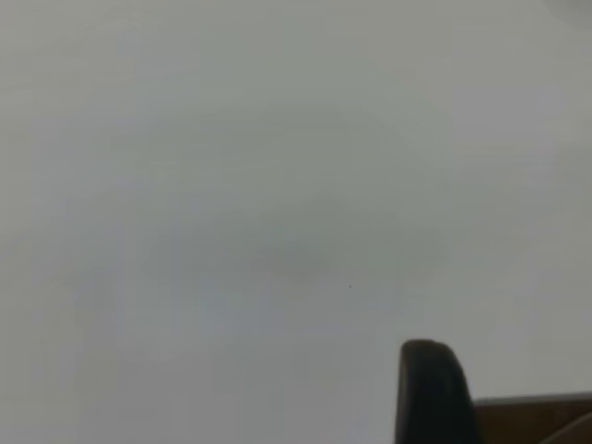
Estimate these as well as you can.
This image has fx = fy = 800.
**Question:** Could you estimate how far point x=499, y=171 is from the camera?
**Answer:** Approx. 51.7 cm.

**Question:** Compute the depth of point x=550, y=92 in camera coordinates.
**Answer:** Approx. 54.0 cm.

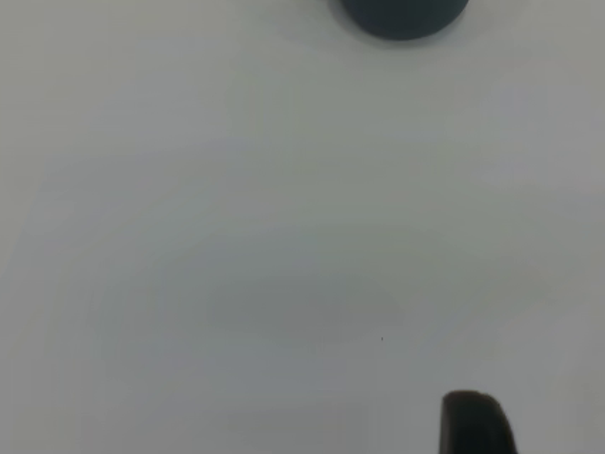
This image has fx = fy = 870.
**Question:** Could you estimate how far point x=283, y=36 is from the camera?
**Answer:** Approx. 57.7 cm.

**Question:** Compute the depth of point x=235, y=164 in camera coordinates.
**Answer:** Approx. 53.6 cm.

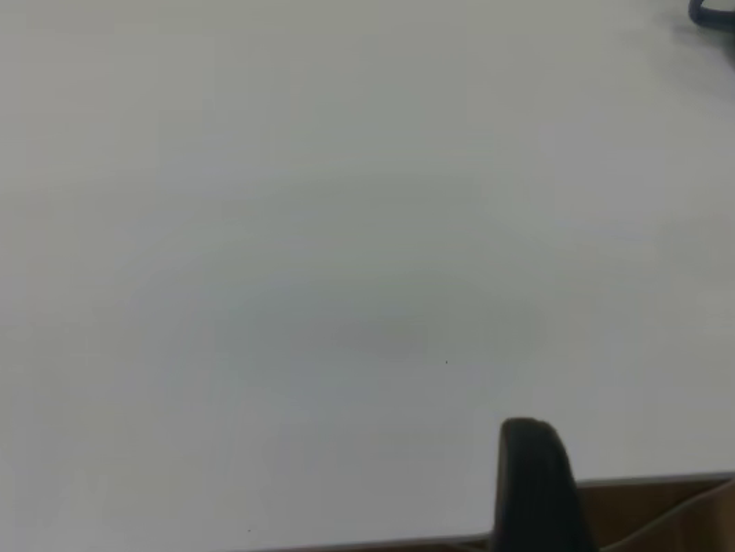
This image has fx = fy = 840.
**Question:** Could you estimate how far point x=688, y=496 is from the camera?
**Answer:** Approx. 127.2 cm.

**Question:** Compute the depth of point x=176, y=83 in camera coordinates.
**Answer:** Approx. 57.1 cm.

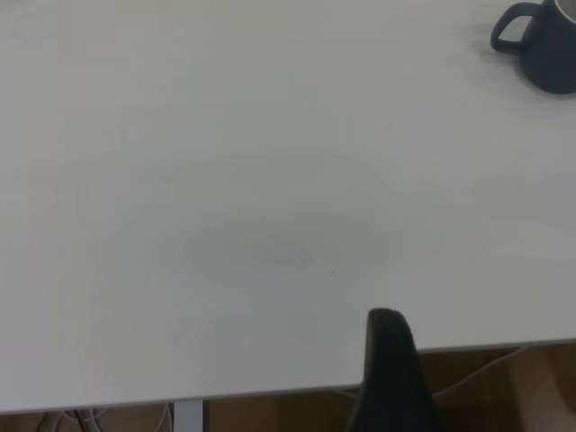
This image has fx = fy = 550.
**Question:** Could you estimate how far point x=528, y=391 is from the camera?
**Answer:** Approx. 125.5 cm.

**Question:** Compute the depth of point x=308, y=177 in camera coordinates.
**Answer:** Approx. 52.5 cm.

